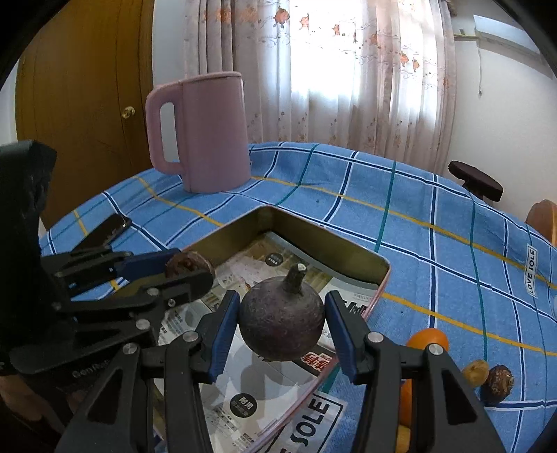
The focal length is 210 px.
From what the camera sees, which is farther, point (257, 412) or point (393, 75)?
point (393, 75)

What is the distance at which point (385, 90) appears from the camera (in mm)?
1032

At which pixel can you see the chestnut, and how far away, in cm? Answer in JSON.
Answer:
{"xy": [190, 265], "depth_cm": 14.5}

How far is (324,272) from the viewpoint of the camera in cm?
21.2

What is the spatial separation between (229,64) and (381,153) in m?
1.13

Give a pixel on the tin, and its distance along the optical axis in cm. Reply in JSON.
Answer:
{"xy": [331, 244], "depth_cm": 19.7}

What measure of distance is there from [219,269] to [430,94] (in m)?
2.16

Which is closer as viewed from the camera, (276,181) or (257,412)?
(257,412)

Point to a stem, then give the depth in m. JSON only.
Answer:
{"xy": [295, 279], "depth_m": 0.100}

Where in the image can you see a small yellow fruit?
(475, 373)

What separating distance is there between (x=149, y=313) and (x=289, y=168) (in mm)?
363

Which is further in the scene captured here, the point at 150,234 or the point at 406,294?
the point at 150,234

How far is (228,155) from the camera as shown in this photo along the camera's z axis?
34.4 centimetres

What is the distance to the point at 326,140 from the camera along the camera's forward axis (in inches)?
44.67

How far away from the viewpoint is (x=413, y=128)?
1.36 meters

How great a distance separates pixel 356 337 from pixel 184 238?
0.24 metres

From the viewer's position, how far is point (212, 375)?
6.3 centimetres

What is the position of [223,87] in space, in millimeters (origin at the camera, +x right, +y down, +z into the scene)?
(-92, -244, 269)

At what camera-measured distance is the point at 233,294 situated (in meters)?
0.11

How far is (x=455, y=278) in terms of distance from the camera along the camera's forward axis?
0.635 ft

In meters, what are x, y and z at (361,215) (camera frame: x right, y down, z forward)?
(0.117, -0.036, 0.296)
